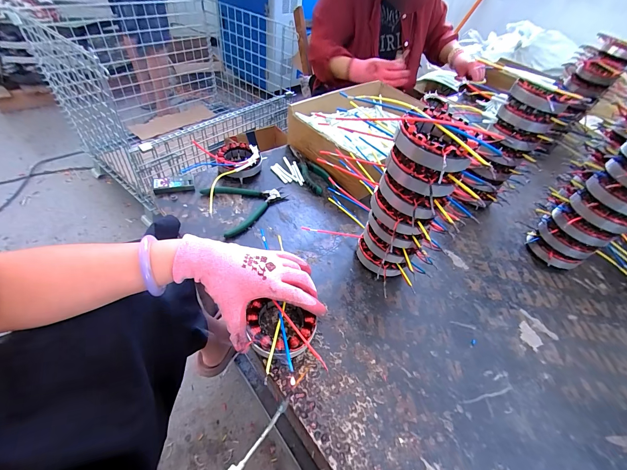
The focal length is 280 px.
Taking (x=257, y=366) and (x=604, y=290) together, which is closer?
(x=604, y=290)

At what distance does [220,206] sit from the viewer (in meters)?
0.49

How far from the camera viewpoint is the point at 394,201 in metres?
0.34

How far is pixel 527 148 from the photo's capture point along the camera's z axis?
0.50 metres

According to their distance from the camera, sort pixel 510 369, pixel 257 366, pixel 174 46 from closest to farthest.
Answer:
1. pixel 510 369
2. pixel 257 366
3. pixel 174 46

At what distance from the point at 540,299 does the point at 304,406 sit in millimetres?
416

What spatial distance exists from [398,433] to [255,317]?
204 mm

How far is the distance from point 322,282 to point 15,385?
35.4 cm

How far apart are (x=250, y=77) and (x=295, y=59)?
0.30 m

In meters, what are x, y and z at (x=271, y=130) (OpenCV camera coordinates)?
(-0.181, -0.448, 1.208)

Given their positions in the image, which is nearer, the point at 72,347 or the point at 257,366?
the point at 72,347

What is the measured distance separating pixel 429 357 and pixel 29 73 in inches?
92.46

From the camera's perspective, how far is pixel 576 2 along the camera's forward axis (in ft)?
4.21

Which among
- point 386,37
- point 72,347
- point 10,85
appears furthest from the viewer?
point 10,85

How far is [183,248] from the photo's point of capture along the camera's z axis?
11.98 inches

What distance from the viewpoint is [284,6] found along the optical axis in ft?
5.56

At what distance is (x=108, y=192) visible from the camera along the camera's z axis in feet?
4.20

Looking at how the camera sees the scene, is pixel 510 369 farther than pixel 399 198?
Yes

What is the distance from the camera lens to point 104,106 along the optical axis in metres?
1.03

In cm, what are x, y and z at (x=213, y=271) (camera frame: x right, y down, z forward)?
(-10.8, 4.0, 30.4)

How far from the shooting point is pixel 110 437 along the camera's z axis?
0.32m

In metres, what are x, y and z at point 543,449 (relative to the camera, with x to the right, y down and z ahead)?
(0.258, 0.240, 0.314)

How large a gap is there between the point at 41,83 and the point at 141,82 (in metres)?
0.73
